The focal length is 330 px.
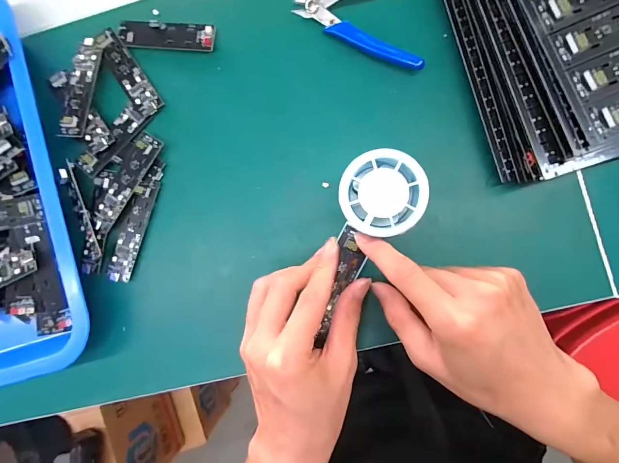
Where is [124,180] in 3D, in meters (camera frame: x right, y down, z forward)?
(-0.159, -0.044, 0.286)

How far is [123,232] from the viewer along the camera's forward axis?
291mm

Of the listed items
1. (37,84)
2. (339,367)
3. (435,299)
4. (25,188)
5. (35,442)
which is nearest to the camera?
(435,299)

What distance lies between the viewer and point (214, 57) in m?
0.29

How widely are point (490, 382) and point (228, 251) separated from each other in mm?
214

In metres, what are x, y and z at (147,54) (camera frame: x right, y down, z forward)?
(-0.145, -0.158, 0.298)

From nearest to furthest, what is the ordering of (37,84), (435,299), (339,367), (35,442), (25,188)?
(435,299) → (339,367) → (25,188) → (37,84) → (35,442)

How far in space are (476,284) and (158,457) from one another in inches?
27.06

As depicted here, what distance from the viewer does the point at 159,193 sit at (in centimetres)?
29.4

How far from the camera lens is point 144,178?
28.8 centimetres

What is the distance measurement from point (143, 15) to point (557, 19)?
0.32 meters

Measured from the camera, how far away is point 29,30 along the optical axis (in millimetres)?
316

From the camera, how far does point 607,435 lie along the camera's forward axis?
0.20 m

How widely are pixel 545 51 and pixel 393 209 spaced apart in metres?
0.14

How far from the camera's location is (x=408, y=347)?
0.731ft

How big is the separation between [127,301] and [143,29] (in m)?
0.24

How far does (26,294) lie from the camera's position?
0.911ft

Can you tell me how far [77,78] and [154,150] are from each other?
0.320 feet

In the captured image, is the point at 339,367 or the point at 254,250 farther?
the point at 254,250

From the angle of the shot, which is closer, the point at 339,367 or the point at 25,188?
the point at 339,367

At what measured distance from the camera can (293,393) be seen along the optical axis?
0.635 ft

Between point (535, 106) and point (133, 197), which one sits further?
point (133, 197)

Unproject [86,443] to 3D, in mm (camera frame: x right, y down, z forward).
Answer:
(-323, 308, 482)
